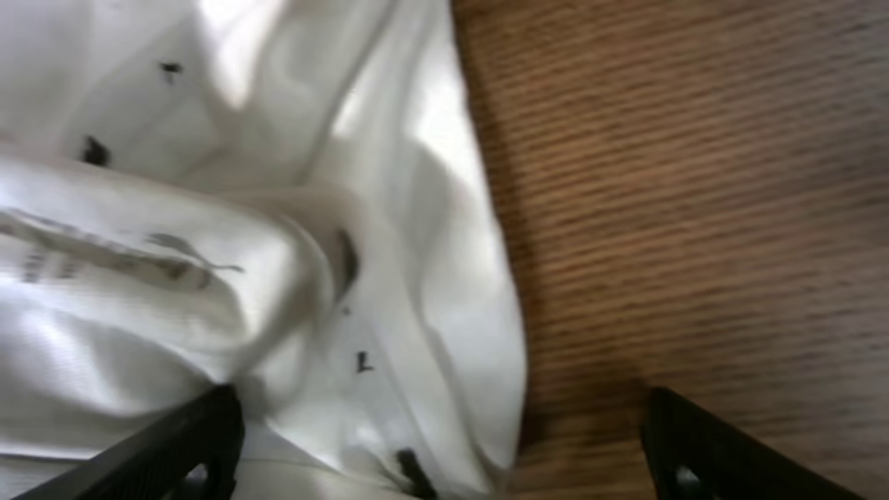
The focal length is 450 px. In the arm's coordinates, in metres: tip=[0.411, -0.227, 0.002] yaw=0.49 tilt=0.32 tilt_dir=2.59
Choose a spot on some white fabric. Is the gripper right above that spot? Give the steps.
White fabric: pixel (270, 257)
Going straight down, the gripper lands at: (441, 411)
Error right in the picture ~ -0.032 m
Error up in the picture ~ 0.034 m
Picture right, in the arm's axes = (cos(yaw), sin(yaw)) = (cos(0.49), sin(0.49)) = (0.882, 0.471)
Picture up, in the arm's axes = (-sin(yaw), cos(yaw)) = (-0.471, 0.882)
Move = error right * picture right + error up * picture up = -0.032 * (0.882, 0.471) + 0.034 * (-0.471, 0.882) = (-0.044, 0.015) m
Target = tip + move = (0.411, -0.227) + (-0.044, 0.015) = (0.367, -0.212) m
Distance to move = sqrt((-0.044)**2 + 0.015**2) = 0.046 m
Lined up (within 0.02 m)? 0.046 >= 0.02, so no
